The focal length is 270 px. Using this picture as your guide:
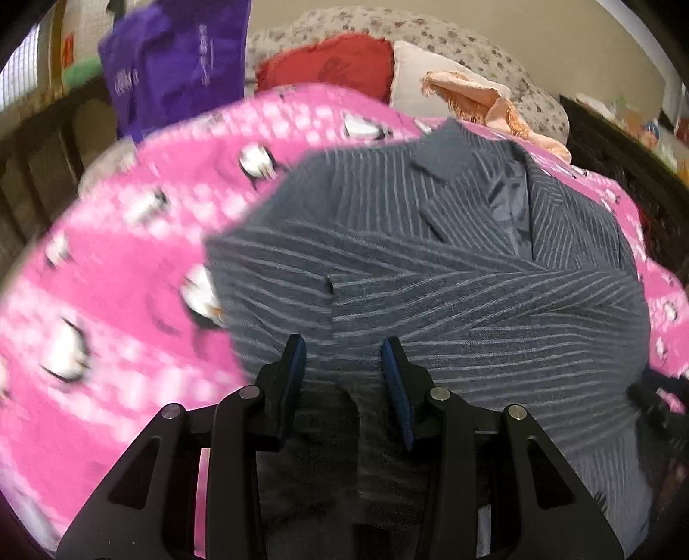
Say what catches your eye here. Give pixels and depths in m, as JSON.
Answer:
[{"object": "striped jacket", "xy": [430, 267], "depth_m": 0.136}]

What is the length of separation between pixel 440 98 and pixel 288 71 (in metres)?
0.433

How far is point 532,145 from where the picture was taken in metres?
0.381

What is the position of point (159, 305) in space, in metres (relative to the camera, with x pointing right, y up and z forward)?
(-0.111, -0.015, 0.134)

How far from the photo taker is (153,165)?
0.700 ft

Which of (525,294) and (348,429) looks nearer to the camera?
(348,429)

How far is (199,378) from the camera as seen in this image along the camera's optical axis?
117 mm

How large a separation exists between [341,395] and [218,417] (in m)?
0.059

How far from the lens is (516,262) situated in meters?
0.151

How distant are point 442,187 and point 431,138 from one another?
0.061 metres

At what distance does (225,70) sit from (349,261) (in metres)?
0.564

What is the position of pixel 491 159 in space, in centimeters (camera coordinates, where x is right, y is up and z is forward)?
(15.1, 12.3, 21.6)

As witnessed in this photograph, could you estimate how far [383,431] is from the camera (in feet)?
0.305

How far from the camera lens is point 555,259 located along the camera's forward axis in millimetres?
188

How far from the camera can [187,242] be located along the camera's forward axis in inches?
6.38

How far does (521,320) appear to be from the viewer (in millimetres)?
130

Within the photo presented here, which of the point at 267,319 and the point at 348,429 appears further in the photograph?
the point at 267,319

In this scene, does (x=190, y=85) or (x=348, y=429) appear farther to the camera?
(x=190, y=85)
